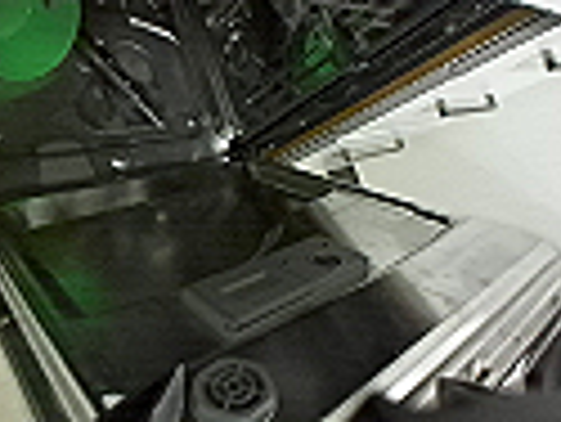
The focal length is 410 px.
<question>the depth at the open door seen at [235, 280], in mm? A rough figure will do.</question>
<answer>about 395 millimetres</answer>
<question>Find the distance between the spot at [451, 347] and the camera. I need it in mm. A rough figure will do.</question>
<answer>about 288 millimetres</answer>
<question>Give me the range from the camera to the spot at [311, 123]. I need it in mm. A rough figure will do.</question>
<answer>about 799 millimetres</answer>
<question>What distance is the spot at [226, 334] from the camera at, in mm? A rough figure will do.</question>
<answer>about 328 millimetres</answer>
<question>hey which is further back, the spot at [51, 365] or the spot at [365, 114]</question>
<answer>the spot at [365, 114]</answer>
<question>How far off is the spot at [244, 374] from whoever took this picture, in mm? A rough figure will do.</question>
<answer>about 246 millimetres</answer>
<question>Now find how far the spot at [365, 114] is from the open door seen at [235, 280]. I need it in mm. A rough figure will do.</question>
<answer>about 450 millimetres</answer>
